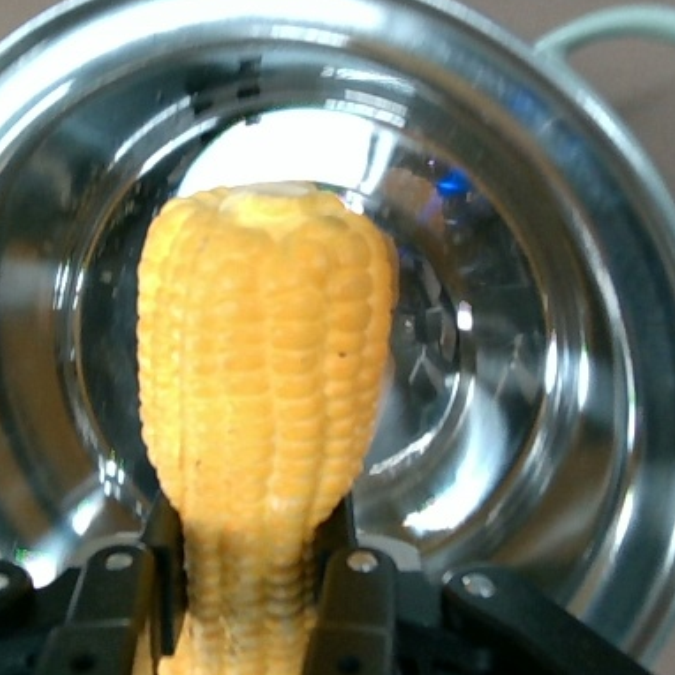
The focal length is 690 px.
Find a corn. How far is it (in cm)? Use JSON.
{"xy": [265, 348], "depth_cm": 11.9}
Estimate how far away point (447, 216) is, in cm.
24.5
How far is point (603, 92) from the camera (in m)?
0.281
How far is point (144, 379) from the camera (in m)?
0.131
